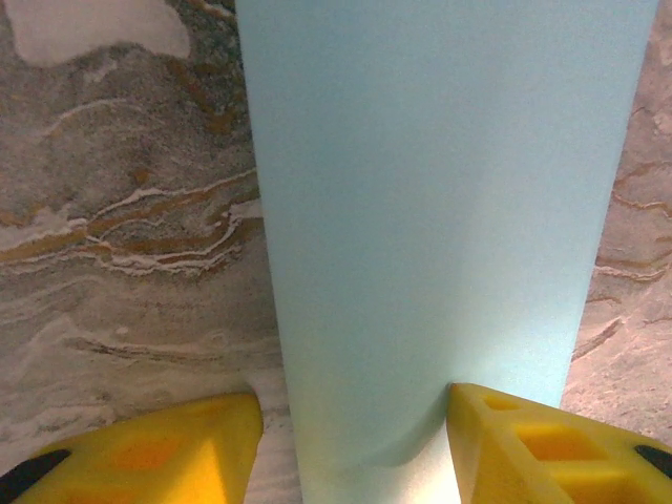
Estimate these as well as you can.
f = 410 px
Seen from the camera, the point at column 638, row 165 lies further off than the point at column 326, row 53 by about 1.5 inches.
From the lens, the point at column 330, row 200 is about 3.0 inches away.
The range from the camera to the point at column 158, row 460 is 2.8 inches.
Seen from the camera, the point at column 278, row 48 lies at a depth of 2.5 inches.
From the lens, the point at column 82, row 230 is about 2.5 inches away.
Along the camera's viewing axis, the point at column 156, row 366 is 3.1 inches out.
